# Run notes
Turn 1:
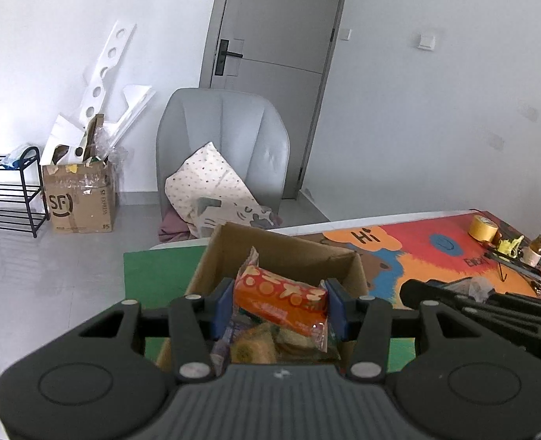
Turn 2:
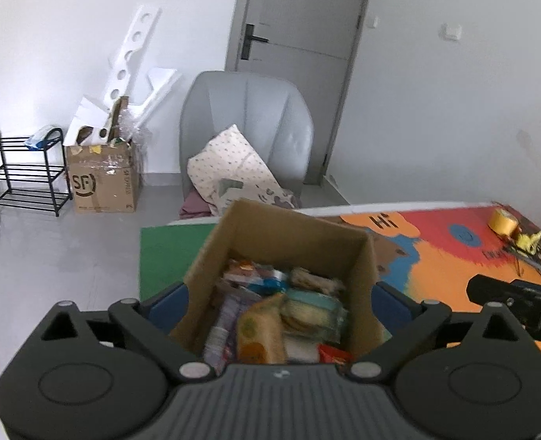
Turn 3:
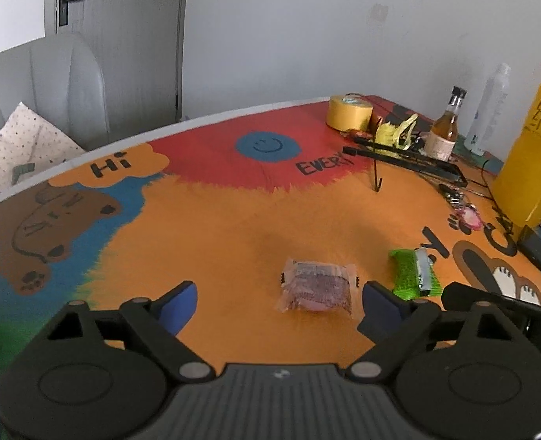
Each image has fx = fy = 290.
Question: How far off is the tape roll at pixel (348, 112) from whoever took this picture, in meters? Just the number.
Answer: 0.462

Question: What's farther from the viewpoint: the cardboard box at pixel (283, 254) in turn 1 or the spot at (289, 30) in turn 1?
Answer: spot at (289, 30) in turn 1

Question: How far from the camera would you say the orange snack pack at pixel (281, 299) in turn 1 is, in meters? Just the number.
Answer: 0.137

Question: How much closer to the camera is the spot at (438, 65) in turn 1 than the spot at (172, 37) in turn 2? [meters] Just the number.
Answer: 0.310

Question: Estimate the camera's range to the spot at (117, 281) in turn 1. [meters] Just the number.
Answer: 1.242

